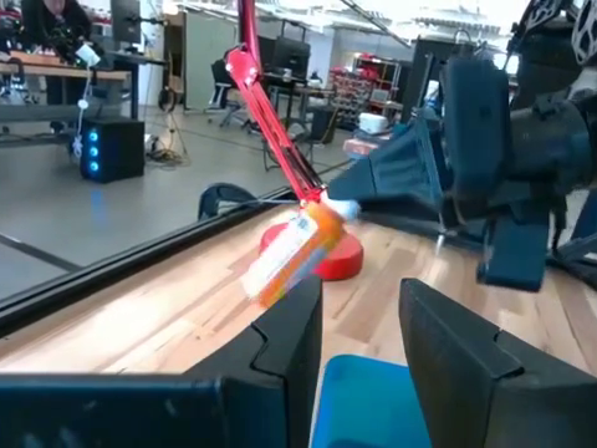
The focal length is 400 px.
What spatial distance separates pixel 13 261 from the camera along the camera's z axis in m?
2.07

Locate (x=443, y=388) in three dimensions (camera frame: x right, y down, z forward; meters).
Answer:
(0.028, 0.032, 0.076)

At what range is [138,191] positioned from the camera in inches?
128.45

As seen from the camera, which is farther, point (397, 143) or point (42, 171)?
point (42, 171)

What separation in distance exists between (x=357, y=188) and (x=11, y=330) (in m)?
0.33

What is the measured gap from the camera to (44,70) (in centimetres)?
307.3

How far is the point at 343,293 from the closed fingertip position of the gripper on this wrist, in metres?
0.39

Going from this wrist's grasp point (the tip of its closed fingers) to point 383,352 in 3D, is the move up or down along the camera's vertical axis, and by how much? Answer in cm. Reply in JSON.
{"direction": "down", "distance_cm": 10.6}

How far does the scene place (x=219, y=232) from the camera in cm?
62.0

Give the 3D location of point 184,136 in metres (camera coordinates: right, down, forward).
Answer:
(-1.281, -0.998, 4.714)

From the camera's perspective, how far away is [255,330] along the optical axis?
0.244ft

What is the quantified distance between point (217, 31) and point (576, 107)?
5.64 meters

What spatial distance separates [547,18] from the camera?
1.350ft

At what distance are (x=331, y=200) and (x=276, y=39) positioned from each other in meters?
4.97

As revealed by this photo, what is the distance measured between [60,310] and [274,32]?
500.1 cm

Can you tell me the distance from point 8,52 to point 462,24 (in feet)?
13.83

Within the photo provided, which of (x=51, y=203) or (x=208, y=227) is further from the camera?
(x=51, y=203)

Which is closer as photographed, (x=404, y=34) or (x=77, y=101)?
(x=77, y=101)

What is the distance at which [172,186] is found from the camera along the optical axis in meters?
3.49

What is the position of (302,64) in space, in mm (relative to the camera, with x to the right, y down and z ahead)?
(62, -1887, 4778)

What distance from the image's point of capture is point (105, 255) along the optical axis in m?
2.23

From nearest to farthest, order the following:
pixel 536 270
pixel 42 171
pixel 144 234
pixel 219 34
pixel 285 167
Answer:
1. pixel 536 270
2. pixel 285 167
3. pixel 144 234
4. pixel 42 171
5. pixel 219 34

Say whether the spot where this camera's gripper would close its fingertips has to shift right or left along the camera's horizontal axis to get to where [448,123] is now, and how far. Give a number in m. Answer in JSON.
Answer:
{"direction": "right", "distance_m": 0.049}

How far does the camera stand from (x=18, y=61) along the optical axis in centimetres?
296.5

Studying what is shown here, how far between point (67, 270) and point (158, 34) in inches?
117.04

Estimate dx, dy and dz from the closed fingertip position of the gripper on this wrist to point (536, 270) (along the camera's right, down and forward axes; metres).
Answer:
(0.122, 0.008, 0.118)

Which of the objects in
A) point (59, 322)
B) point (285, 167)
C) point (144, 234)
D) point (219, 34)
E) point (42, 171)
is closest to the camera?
point (59, 322)
